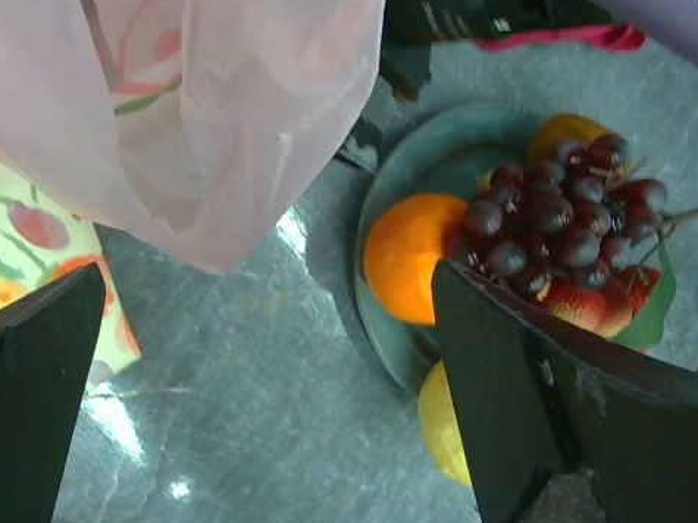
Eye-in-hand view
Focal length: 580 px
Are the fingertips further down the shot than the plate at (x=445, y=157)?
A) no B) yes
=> B
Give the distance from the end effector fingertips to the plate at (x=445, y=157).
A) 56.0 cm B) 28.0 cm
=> B
